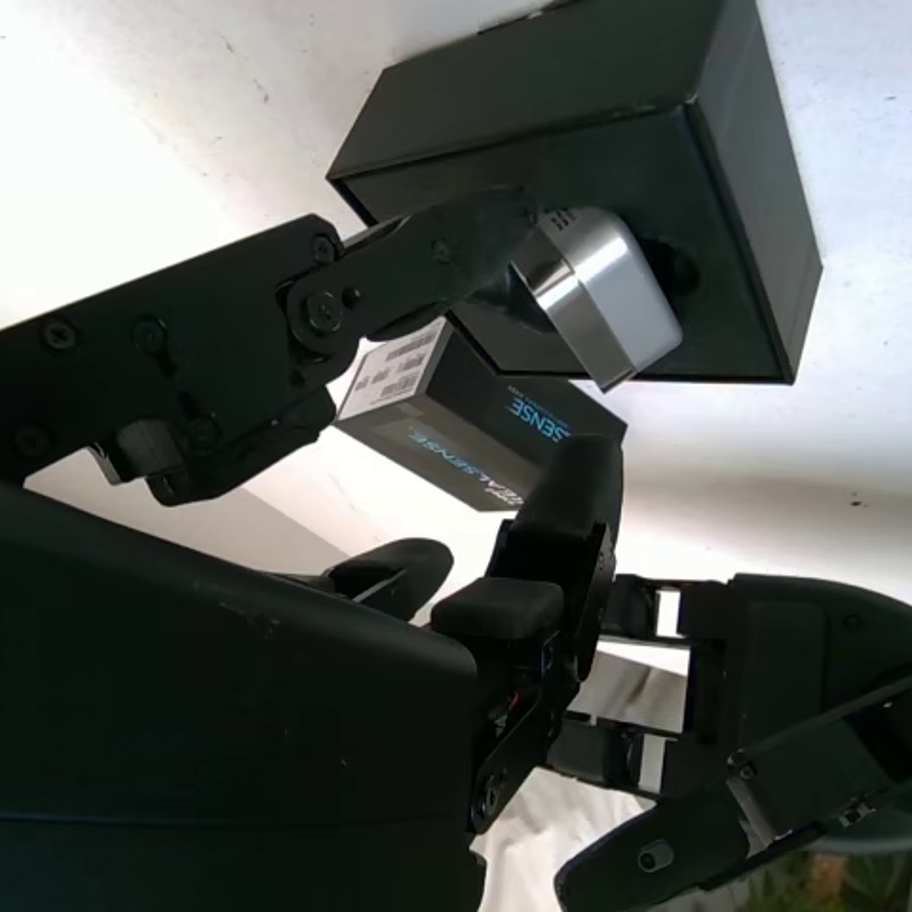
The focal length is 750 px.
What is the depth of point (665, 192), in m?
0.139
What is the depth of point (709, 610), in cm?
25.8
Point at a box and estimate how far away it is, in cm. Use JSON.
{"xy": [635, 109], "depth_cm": 12.5}
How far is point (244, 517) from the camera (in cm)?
88.1
